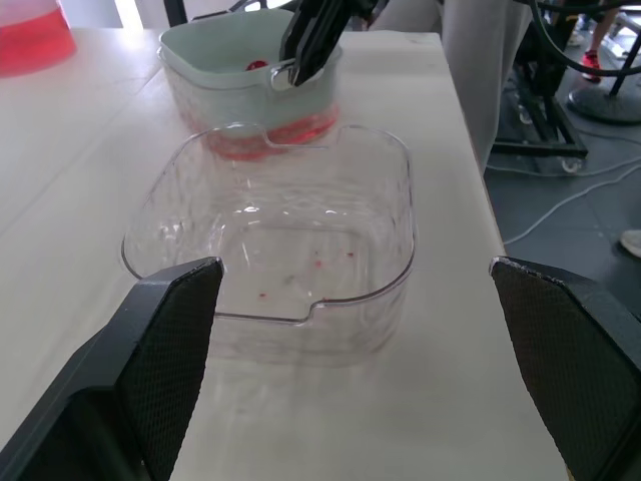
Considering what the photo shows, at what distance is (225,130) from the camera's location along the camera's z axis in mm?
341

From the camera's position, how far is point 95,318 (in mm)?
244

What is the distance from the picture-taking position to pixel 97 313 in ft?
0.809

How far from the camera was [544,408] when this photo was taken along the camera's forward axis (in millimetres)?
78

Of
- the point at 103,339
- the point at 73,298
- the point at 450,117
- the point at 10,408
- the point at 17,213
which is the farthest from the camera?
the point at 450,117

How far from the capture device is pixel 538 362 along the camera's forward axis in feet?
0.263

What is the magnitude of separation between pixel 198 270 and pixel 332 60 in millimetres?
317

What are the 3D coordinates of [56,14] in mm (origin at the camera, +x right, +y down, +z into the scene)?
(-375, -321, 548)

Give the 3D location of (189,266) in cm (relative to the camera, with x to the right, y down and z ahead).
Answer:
(-3.0, 0.5, 8.8)

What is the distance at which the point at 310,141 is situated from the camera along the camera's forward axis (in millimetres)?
384

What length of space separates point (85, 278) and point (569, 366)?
287 mm

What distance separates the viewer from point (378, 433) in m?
0.194

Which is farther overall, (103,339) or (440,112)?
(440,112)

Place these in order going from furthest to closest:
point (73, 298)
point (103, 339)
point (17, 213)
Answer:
point (17, 213), point (73, 298), point (103, 339)

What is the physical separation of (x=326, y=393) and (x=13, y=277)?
0.235 m

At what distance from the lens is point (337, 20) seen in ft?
0.968

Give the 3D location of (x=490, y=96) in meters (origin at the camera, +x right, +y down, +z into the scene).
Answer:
(0.402, -0.348, 0.935)

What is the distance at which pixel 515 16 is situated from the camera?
840mm

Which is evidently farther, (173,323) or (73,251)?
(73,251)

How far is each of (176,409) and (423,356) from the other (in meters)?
0.178

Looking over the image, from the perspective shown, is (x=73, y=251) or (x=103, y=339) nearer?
(x=103, y=339)

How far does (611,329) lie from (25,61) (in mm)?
694

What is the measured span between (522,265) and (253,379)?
0.168 m
